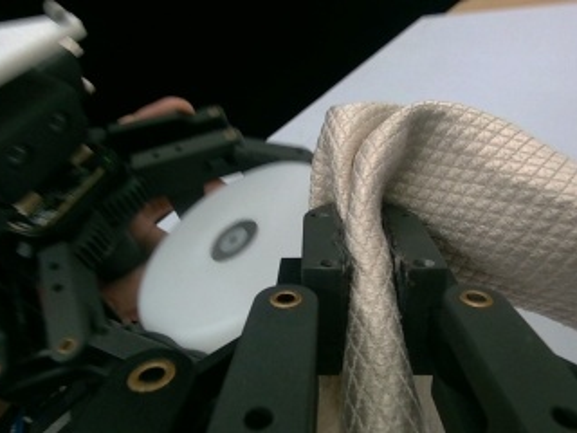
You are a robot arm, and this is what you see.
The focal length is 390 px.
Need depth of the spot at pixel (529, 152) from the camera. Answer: approximately 8 cm
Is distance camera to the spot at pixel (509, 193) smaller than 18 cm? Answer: yes
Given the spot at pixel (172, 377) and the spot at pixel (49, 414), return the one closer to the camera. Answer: the spot at pixel (172, 377)
